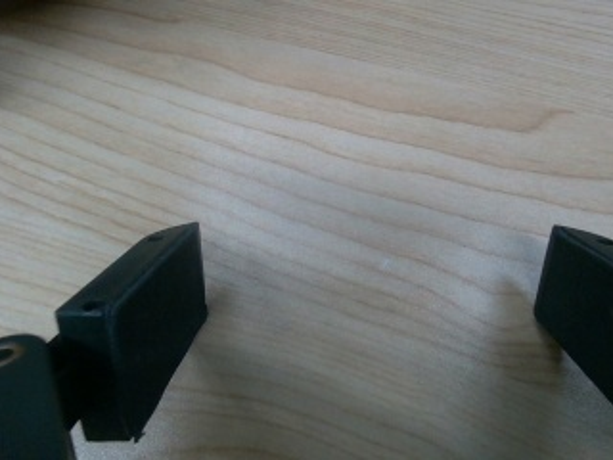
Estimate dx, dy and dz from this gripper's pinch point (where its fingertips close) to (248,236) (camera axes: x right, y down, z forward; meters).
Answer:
(-0.030, -0.005, 0.001)

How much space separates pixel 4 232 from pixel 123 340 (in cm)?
7.9

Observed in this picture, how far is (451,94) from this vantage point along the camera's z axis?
13.1 cm

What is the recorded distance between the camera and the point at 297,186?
119 mm

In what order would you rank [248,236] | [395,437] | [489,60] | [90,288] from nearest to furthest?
1. [90,288]
2. [395,437]
3. [248,236]
4. [489,60]

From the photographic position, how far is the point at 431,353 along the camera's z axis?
0.096m

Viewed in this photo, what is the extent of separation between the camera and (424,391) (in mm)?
92

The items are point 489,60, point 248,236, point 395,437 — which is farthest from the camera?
point 489,60

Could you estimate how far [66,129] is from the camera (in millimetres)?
133

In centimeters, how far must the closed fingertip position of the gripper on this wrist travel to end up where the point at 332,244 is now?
0.9

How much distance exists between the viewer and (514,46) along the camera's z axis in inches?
5.50

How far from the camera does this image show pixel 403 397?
0.092 metres

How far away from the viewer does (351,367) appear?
9.6 centimetres

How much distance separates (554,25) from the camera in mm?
143

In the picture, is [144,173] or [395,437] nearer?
[395,437]

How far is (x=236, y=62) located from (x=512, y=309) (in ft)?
0.378

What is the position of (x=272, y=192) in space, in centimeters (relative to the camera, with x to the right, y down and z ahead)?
(-0.9, -1.1, 11.8)

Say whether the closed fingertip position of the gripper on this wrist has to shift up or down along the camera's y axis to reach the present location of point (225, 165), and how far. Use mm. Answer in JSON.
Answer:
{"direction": "up", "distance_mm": 25}

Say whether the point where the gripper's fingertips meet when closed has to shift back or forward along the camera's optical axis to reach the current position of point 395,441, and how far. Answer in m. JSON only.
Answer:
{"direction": "back", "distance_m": 0.024}

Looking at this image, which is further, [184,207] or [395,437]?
[184,207]

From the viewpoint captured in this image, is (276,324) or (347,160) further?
(347,160)

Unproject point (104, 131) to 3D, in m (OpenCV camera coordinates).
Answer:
(-0.062, -0.031, 0.132)

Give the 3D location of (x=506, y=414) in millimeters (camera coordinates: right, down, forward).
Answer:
(44, 41, 89)

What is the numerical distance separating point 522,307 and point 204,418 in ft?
0.259

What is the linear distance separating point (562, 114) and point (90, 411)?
5.62 inches

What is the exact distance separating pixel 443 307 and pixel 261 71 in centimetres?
9.5

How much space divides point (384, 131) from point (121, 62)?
0.305 feet
